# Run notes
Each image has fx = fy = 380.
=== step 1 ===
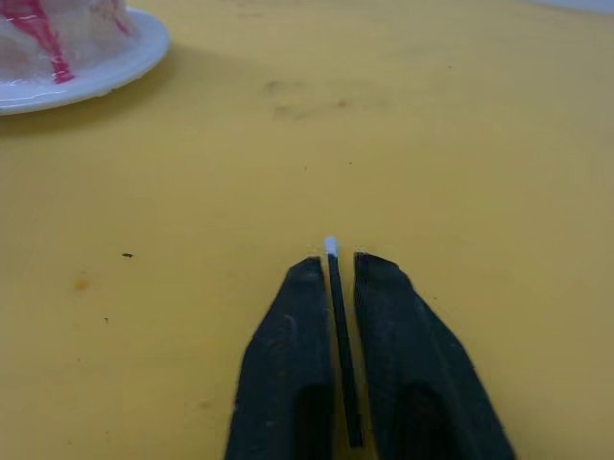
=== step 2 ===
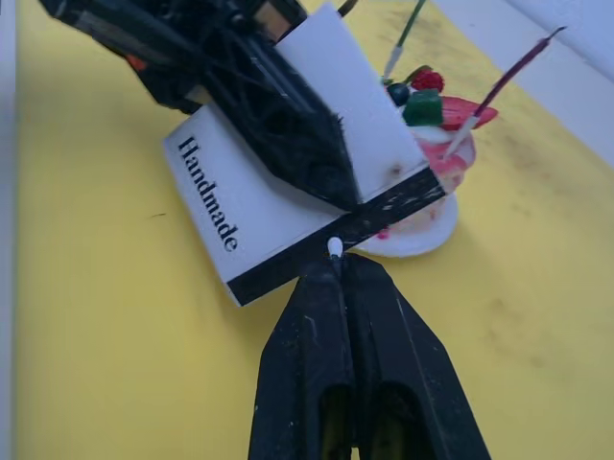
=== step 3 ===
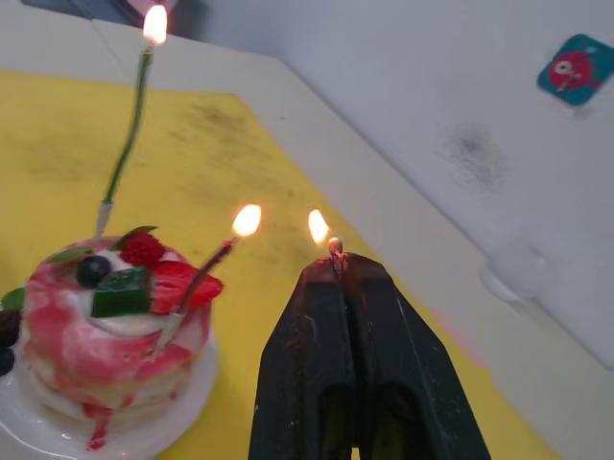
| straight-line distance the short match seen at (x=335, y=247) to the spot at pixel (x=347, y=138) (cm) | 61 |
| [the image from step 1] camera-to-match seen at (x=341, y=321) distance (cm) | 9 |
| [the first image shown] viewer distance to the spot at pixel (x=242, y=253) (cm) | 11 |
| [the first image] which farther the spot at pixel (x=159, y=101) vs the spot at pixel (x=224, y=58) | spot at pixel (x=224, y=58) |
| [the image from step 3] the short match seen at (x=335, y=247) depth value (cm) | 11 |
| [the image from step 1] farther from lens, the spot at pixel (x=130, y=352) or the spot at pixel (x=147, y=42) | spot at pixel (x=147, y=42) |
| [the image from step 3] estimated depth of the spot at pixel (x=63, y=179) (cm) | 30 |
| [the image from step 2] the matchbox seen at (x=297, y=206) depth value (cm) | 14 |
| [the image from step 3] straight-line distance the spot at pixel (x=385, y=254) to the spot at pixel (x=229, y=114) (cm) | 28 |
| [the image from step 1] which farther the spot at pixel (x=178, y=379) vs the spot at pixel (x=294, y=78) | spot at pixel (x=294, y=78) |
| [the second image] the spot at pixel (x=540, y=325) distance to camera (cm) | 24 |
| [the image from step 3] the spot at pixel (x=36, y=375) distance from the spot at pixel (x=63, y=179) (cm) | 19 |
